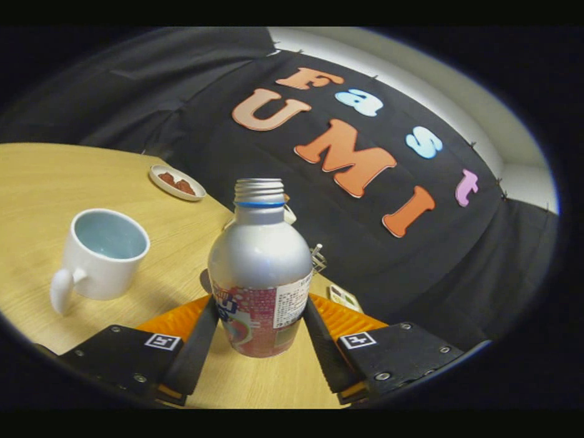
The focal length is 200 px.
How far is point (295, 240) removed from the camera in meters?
0.119

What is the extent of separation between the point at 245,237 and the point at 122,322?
18.7 cm

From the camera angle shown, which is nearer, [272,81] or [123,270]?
[123,270]

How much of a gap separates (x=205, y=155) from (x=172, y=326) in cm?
89.9

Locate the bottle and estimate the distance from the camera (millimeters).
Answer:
(258, 268), 101 millimeters

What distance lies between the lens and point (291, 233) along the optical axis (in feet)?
0.391

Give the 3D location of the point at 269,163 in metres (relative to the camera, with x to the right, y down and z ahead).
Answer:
(-0.086, -0.263, 0.799)

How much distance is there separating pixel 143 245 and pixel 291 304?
149 millimetres

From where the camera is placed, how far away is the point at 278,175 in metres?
0.804

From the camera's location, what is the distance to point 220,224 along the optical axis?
0.611 meters

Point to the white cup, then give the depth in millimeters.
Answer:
(106, 252), 156 millimeters

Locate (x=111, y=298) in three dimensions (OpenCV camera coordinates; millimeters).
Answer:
(-190, 103, 132)

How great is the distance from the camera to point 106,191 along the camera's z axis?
0.275m

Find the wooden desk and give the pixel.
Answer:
(30, 180)

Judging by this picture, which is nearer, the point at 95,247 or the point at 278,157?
the point at 95,247

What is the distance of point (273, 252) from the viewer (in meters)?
0.106

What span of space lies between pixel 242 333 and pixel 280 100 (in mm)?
961

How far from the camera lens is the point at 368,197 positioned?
78.8 centimetres

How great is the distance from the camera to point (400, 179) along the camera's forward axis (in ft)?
2.513

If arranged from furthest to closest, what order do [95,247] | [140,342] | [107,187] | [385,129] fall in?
[385,129] → [107,187] → [95,247] → [140,342]

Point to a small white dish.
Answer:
[177,182]
